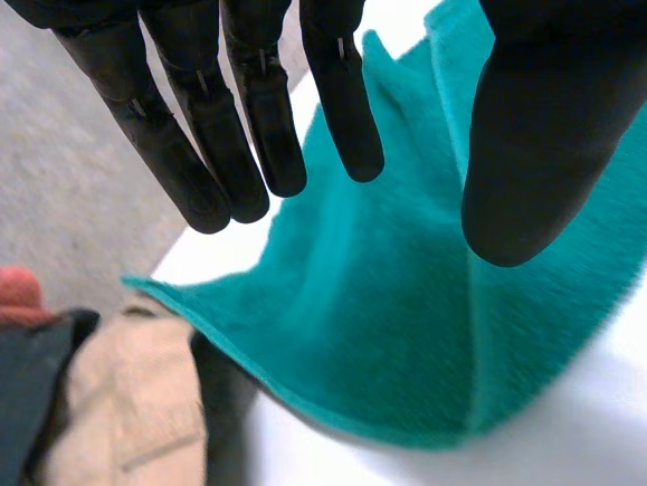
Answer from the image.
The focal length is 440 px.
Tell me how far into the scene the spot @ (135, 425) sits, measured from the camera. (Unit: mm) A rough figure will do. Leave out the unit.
205
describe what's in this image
A black robotic hand is held over a teal cloth on a white surface, with a grey floor and some beige, dark and red fabric-like items blurred at the left.
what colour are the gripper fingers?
Black.
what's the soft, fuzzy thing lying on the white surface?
It's a cloth that looks like a towel.
